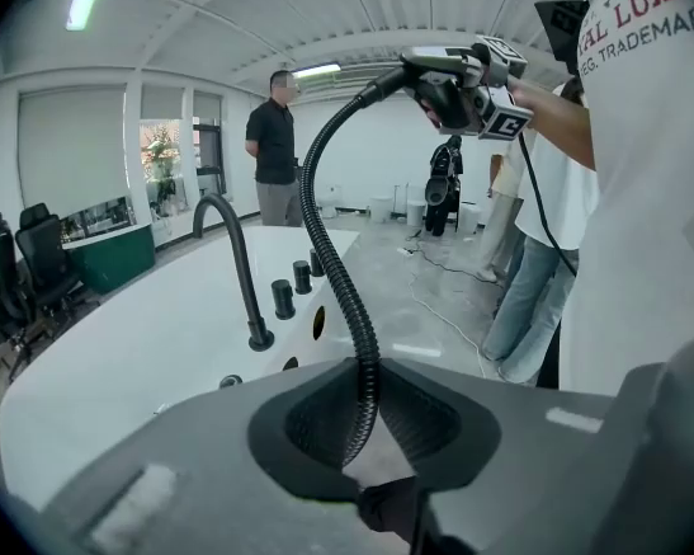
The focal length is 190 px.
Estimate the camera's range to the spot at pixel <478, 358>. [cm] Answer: 91.8 centimetres or so.
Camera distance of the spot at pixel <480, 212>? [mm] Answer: The depth is 2784 millimetres.
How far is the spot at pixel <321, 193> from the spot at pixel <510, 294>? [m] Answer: Estimated: 4.233 metres.
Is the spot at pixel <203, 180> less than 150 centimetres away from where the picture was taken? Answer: no
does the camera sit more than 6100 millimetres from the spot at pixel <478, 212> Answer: no
